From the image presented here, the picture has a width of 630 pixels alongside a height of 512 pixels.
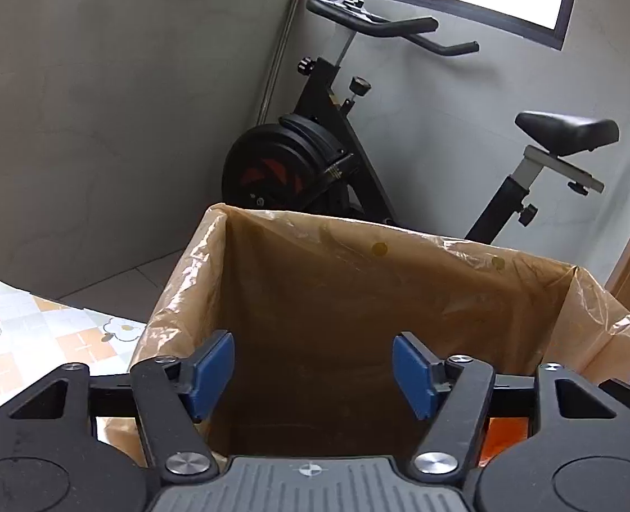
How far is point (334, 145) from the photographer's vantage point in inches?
42.39

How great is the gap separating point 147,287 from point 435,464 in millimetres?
1299

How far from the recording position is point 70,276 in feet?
3.536

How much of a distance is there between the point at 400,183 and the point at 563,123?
629 mm

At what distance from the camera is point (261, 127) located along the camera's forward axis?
1185 mm

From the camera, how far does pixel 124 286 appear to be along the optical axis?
4.003 feet

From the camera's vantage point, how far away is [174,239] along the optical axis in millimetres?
1375

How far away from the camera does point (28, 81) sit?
0.728 metres

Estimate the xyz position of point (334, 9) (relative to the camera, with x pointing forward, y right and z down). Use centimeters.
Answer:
(75.5, 4.0, -49.8)

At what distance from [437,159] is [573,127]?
53.0 centimetres

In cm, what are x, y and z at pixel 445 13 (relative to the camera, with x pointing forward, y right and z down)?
(105.9, 38.5, -71.1)

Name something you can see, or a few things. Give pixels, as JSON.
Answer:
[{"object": "lined box", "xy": [376, 299]}]

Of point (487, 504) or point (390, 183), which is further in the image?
point (390, 183)

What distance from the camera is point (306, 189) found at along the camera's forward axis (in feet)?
3.711

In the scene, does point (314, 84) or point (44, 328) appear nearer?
point (44, 328)

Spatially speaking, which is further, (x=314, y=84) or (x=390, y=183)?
(x=390, y=183)

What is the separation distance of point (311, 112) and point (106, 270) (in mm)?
764

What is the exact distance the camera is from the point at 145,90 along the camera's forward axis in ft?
3.340
